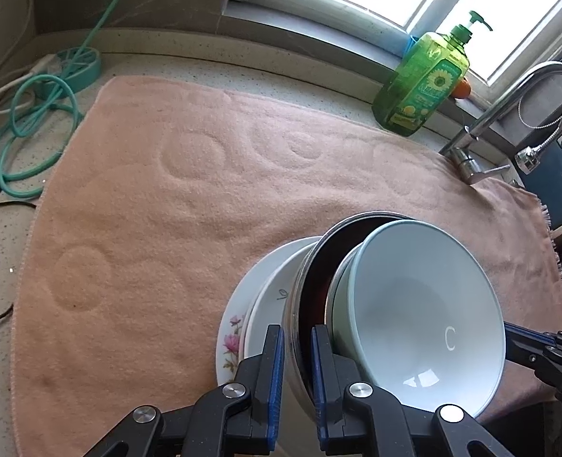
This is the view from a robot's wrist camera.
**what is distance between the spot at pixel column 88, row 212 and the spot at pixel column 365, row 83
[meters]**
Looks like 0.498 meters.

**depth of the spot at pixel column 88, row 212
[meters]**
Roughly 0.210 meters from the viewpoint.

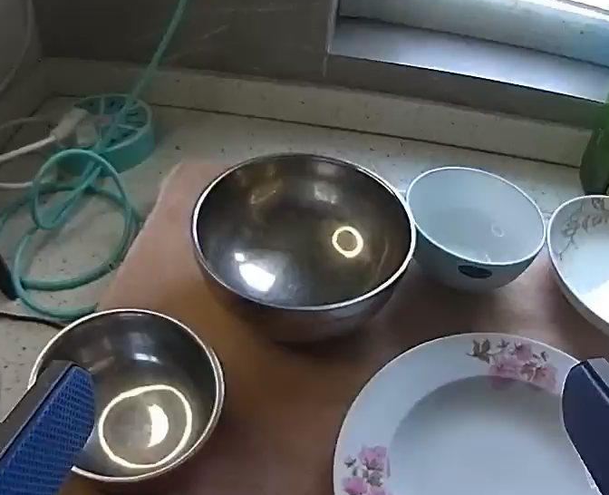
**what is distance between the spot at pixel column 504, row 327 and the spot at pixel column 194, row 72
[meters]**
Looks like 0.433 meters.

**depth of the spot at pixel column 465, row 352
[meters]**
Roughly 0.354 meters from the viewpoint.

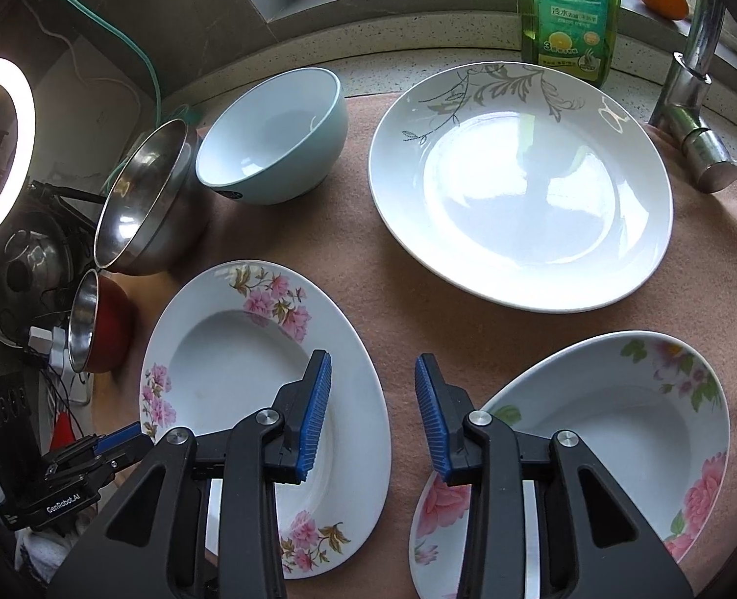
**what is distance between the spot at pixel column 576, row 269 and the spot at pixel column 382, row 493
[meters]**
Looks like 0.141 meters.

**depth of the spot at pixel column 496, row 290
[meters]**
Roughly 0.116 meters from the viewpoint.

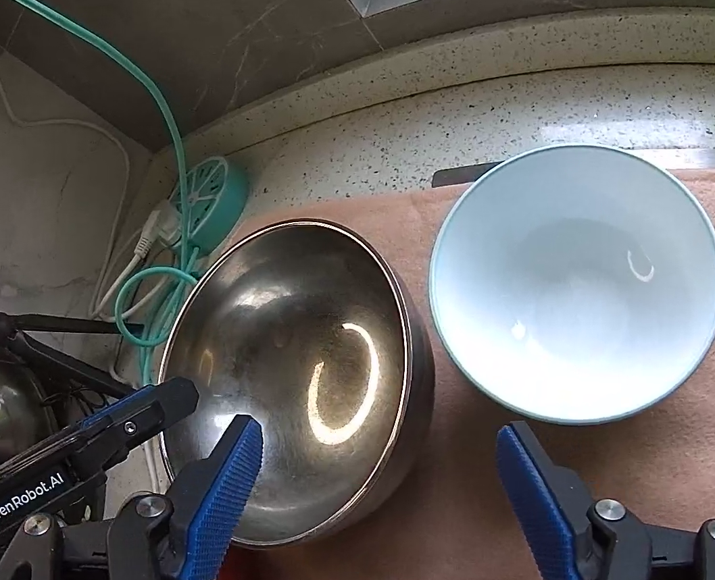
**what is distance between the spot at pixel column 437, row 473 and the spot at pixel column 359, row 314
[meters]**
Looks like 0.083 meters.

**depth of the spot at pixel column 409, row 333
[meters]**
Roughly 0.135 meters from the viewpoint.

